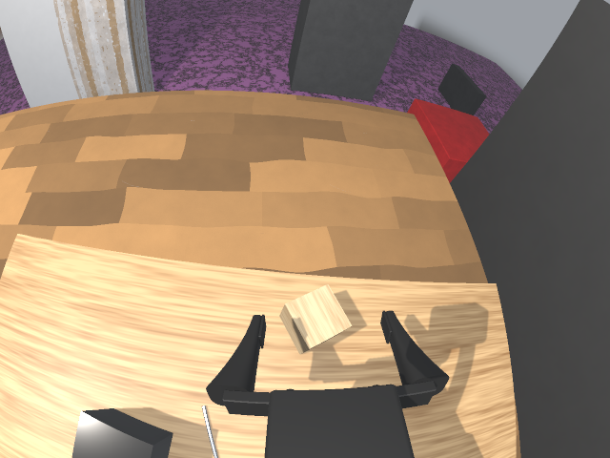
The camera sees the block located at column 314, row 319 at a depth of 20 centimeters.
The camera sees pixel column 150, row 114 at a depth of 33 centimeters.
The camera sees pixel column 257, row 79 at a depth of 173 centimeters.
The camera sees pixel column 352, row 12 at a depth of 127 centimeters.
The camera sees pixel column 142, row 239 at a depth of 24 centimeters.
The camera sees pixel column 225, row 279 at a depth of 24 centimeters.
